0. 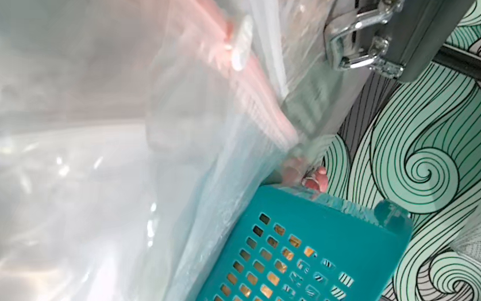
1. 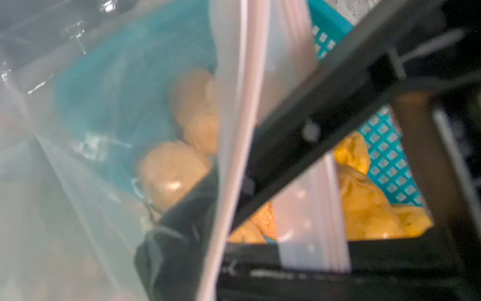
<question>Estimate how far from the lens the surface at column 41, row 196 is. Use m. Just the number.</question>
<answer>0.377</answer>
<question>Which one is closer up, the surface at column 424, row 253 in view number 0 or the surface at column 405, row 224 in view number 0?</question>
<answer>surface at column 405, row 224 in view number 0</answer>
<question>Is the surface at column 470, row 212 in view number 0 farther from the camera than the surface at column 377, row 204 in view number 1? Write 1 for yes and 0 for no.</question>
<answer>1</answer>
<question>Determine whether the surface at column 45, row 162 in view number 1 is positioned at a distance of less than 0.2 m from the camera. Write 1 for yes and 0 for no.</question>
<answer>0</answer>
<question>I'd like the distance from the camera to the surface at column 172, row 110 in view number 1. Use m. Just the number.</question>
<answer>0.400</answer>
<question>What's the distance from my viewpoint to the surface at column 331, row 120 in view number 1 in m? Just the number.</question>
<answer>0.075</answer>
